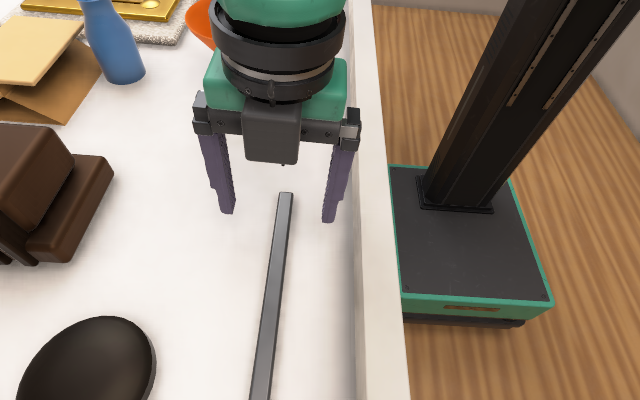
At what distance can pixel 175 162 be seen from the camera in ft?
1.297

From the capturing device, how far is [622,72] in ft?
5.679

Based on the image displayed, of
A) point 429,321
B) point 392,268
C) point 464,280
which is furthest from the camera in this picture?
point 429,321

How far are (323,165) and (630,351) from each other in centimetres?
122.4

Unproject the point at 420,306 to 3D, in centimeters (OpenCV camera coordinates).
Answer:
(25.3, 26.8, 88.3)

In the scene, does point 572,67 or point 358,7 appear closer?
point 358,7

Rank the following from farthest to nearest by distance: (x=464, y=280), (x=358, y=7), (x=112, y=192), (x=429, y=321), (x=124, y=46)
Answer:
(x=429, y=321) → (x=464, y=280) → (x=358, y=7) → (x=124, y=46) → (x=112, y=192)

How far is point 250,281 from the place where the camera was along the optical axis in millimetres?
319

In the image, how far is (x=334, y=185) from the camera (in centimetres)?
27.7

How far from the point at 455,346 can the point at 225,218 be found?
919 mm

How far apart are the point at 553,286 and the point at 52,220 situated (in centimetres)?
133.9

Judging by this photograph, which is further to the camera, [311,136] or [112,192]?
[112,192]

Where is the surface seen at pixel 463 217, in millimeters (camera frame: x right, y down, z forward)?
(406, 50, 994)

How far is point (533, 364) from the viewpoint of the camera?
1005 mm

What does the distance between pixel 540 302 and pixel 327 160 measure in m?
0.755

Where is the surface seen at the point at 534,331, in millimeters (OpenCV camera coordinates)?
(649, 398, 1062)

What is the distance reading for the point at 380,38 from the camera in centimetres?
199.7

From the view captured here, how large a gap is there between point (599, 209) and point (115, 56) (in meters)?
1.642

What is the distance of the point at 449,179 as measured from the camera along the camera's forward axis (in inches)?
35.70

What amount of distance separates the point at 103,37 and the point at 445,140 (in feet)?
2.406

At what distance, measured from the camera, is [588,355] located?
1.031m

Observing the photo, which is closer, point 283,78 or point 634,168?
point 283,78

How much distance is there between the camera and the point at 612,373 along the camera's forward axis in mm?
1006
